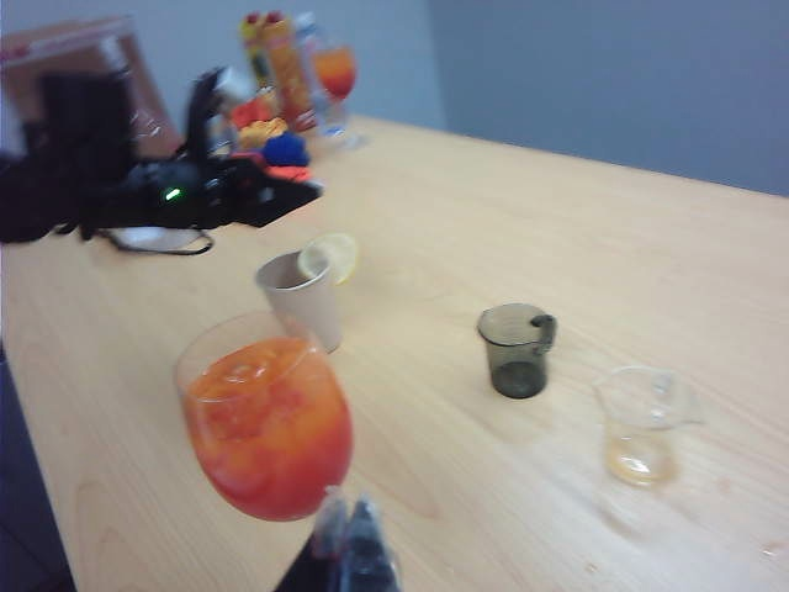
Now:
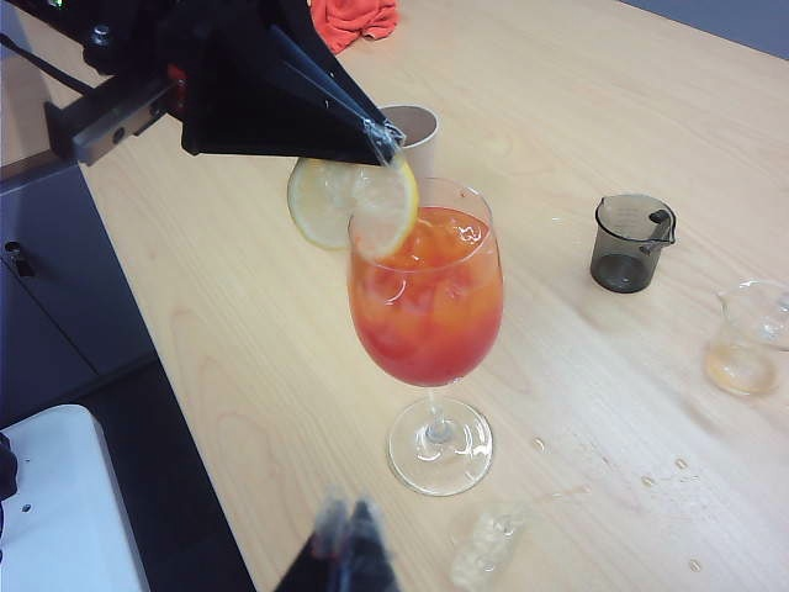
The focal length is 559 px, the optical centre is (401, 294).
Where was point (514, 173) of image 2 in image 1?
[418, 300]
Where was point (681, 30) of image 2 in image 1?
[559, 159]
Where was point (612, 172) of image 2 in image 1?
[506, 287]
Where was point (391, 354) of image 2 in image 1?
[234, 492]
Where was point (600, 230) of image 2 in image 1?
[485, 341]
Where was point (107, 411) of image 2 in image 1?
out of view
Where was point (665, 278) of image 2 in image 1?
[560, 378]
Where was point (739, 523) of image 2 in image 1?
out of view
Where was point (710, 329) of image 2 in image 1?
[607, 423]
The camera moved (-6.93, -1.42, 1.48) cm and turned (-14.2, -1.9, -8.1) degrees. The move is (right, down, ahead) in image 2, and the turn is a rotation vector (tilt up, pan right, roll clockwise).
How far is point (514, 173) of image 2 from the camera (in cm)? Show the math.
Same point in image 1: (418, 300)
Lens distortion: small
Without the rotation = (418, 300) rotated by (14.2, 1.9, 8.1) degrees = (446, 163)
Disparity in x = 446 − 514 = -68 px
Pixels from centre = 446 − 401 = 45 px
Depth = (focal length × move right − pixels from centre × move ahead) ÷ disparity = (559 × (-6.93) − 45 × 1.48) ÷ (-68) = (-3873.87 − 66.6) ÷ (-68) = -3940.47 ÷ (-68) = 57.9 cm
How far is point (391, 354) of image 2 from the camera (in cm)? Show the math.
Same point in image 1: (234, 492)
Lens distortion: small
Without the rotation = (234, 492) rotated by (14.2, 1.9, 8.1) degrees = (246, 323)
Disparity in x = 246 − 391 = -145 px
Pixels from centre = 246 − 401 = -155 px
Depth = (focal length × move right − pixels from centre × move ahead) ÷ disparity = (559 × (-6.93) − (-155) × 1.48) ÷ (-145) = (-3873.87 − (-229.4)) ÷ (-145) = -3644.47 ÷ (-145) = 25.1 cm
